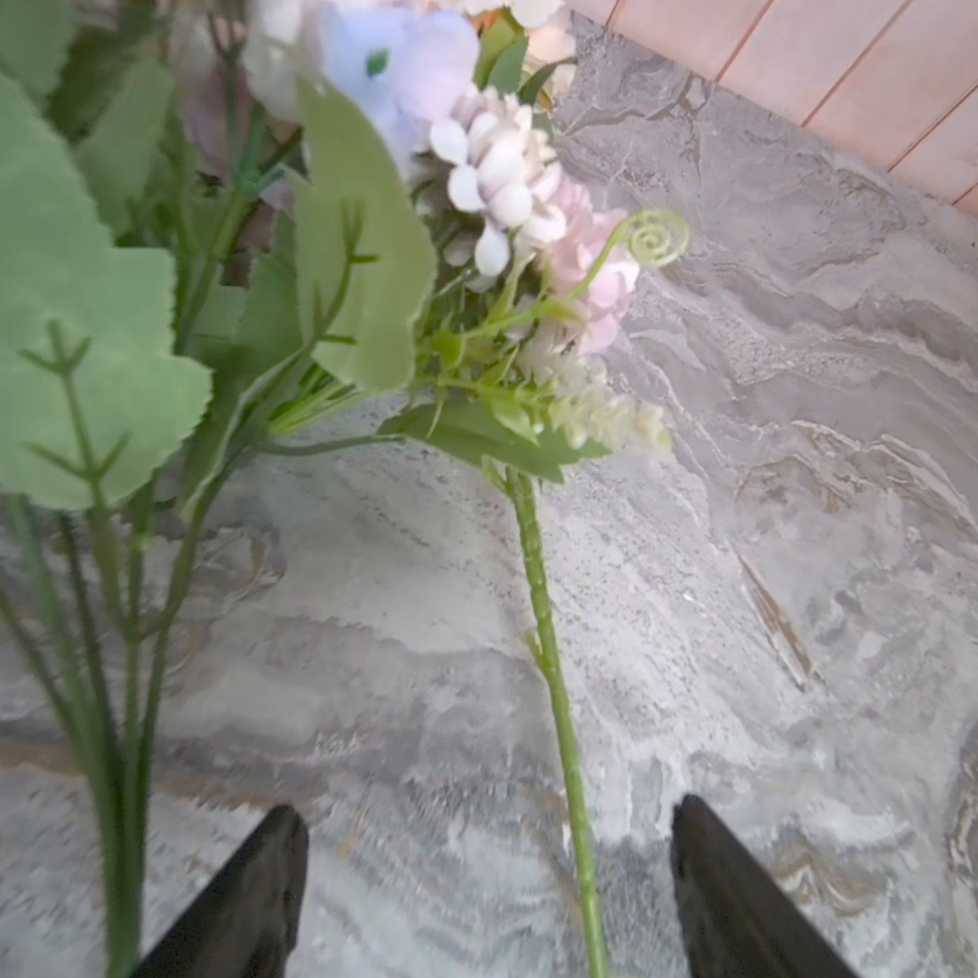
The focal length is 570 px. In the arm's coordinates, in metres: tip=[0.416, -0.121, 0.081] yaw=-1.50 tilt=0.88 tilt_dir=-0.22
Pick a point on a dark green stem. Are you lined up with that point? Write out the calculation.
Dark green stem: at (583, 875)
Going straight down, the gripper lands at: (393, 797)
Offset right in the picture ≈ 0.056 m
Offset up in the picture ≈ -0.020 m
Picture right, in the arm's axes = (cos(yaw), sin(yaw)) = (cos(-1.50), sin(-1.50)) = (0.071, -0.997)
Picture up, in the arm's axes = (-sin(yaw), cos(yaw)) = (0.997, 0.071)
Move = offset right × picture right + offset up × picture up = 0.056 × (0.071, -0.997) + (-0.020) × (0.997, 0.071) = (-0.016, -0.057) m
New position = tip + move = (0.416, -0.121) + (-0.016, -0.057) = (0.400, -0.178) m
Distance to move = √((-0.016)² + (-0.057)²) = 0.059 m
Lined up (within 0.02 m)? 0.059 ≥ 0.02, so no
